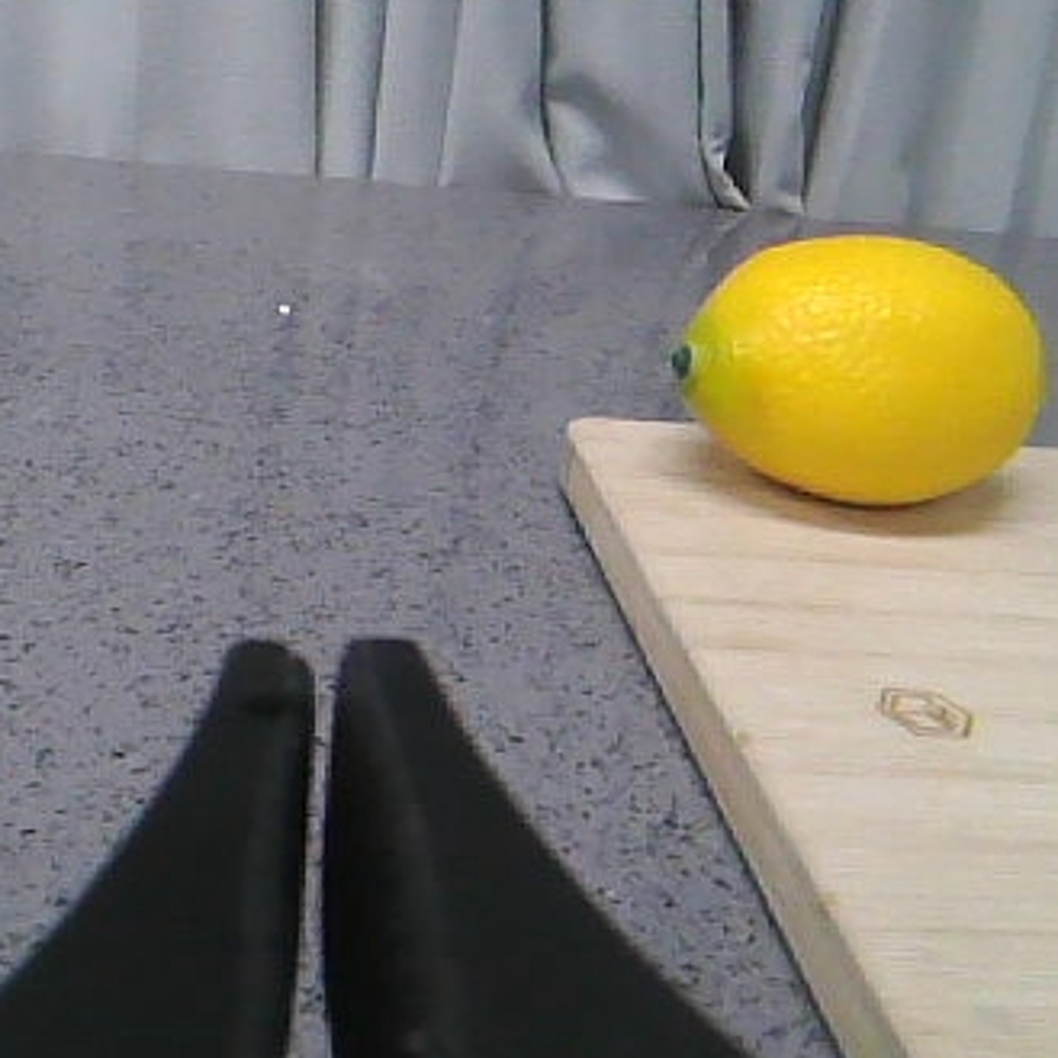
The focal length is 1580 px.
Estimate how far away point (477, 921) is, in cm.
7.8
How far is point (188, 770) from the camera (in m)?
0.09
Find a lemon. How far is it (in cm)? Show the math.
Position in the image: (863, 364)
Endpoints: (673, 369), (1043, 369)
Size in pixels = 1043 - 673 = 370 px
Physical size ≈ 8.5 cm
Depth = focal length · physical size / size in pixels = 1580 · 8.5 / 370 = 36.3 cm
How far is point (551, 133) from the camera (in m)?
0.75
